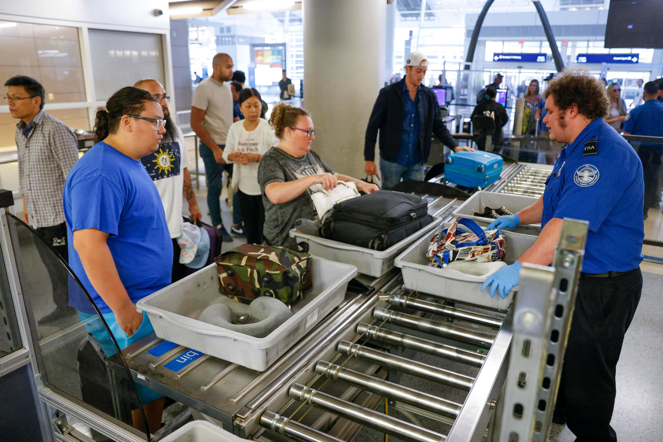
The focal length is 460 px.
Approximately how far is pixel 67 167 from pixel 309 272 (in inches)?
93.4

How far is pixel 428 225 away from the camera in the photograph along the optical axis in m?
2.15

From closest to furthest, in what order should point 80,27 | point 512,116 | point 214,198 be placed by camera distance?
point 214,198
point 80,27
point 512,116

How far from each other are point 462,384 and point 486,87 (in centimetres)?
718

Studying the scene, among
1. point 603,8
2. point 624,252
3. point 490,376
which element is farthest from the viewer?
point 603,8

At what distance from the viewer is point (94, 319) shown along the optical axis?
130 cm

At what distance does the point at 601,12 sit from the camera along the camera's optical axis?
13.5m

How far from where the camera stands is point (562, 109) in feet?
6.02

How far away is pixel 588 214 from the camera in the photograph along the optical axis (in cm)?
158

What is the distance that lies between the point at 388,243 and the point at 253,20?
1400 centimetres

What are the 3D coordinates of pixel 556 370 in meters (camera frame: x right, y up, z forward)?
(0.35, -0.23, 0.71)

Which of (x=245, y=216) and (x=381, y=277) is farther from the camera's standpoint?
(x=245, y=216)

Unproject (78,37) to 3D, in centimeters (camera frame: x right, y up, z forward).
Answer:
(-329, 240, 602)

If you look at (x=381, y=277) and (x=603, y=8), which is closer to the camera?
(x=381, y=277)

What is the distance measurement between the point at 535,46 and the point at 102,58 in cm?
1233

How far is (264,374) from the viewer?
4.08ft

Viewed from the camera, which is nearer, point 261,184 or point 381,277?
point 381,277

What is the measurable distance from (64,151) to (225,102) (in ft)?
6.47

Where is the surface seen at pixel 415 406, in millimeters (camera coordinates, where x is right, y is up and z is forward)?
(218, -478, 1193)

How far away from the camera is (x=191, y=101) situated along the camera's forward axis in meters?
11.8

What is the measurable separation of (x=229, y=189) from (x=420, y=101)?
2.95 meters

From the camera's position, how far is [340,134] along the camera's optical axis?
5477 millimetres

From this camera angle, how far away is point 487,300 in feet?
5.22
